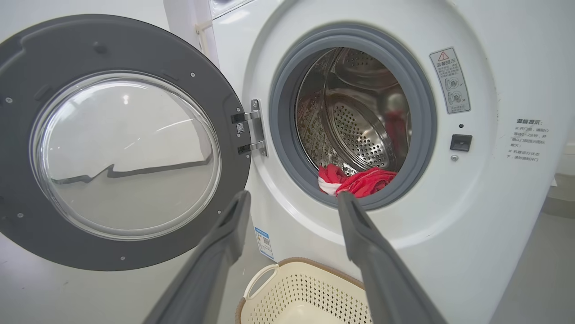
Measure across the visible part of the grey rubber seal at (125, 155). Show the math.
Real span: about 45.6 cm
Edges: (125, 18), (125, 269)
Span in the image = 269 - 18 = 251 px
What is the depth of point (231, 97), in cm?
47.9
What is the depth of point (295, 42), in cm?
40.1
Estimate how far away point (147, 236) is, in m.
0.448
